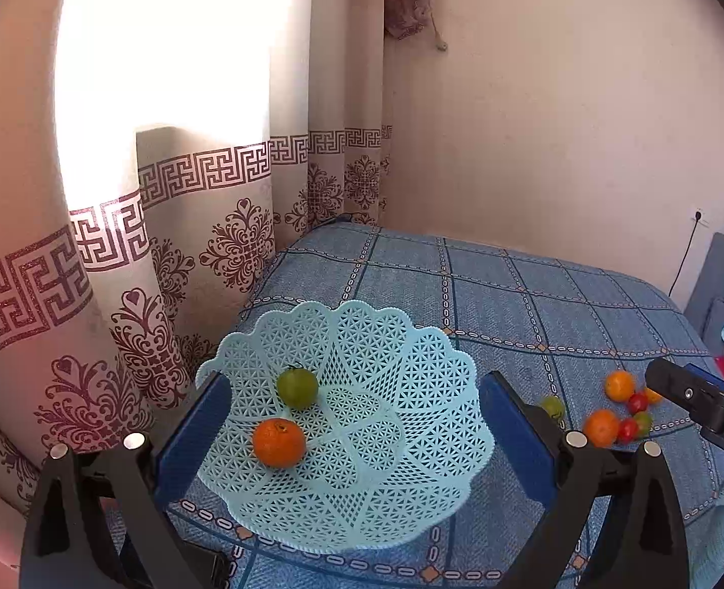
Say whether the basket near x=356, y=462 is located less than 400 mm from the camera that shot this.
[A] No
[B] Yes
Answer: [B]
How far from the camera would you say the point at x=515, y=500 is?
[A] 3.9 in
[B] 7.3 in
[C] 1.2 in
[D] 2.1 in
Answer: [B]
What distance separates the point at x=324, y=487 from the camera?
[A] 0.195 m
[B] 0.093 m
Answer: [A]
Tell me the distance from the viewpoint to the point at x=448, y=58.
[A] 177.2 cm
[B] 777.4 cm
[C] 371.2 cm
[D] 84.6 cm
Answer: [D]
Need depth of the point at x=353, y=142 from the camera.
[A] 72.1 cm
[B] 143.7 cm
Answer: [A]
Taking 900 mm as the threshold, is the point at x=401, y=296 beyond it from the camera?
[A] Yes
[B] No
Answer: [B]
